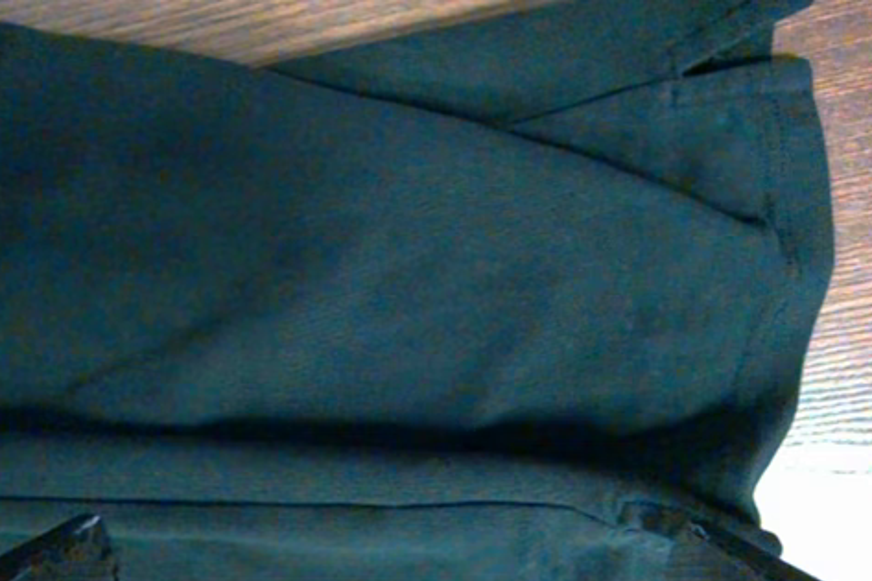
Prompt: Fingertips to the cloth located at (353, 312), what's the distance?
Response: ~12.0 centimeters

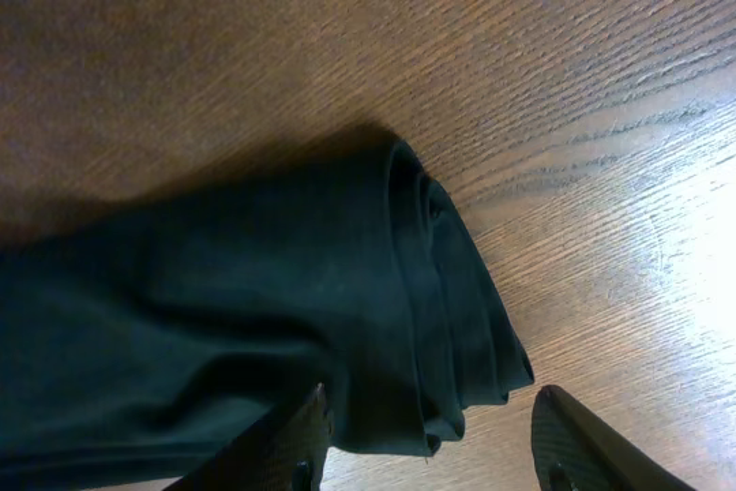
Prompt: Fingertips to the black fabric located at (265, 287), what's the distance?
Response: ~11.0 centimeters

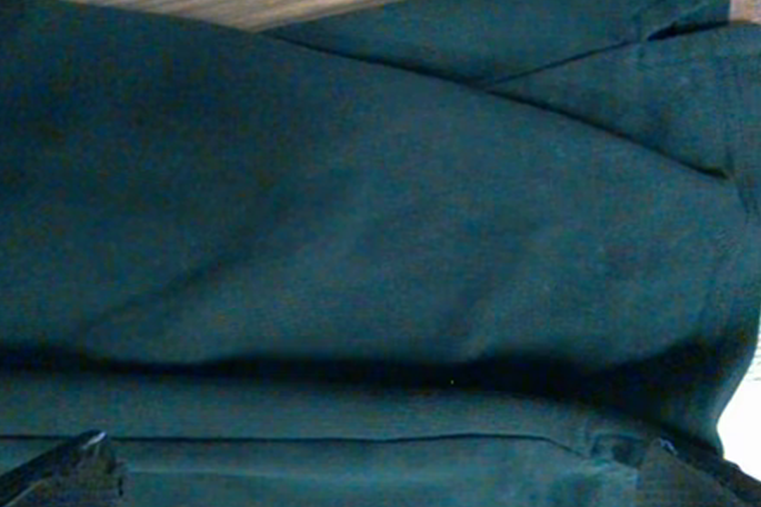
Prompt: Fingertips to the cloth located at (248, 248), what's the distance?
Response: ~13.1 centimeters

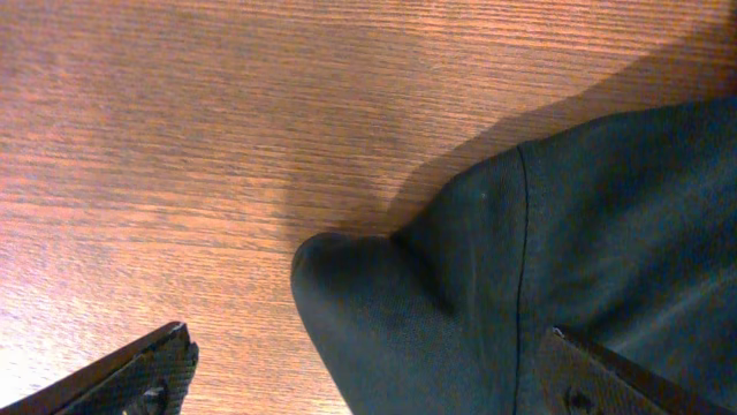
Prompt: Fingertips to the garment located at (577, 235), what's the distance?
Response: ~12.1 centimeters

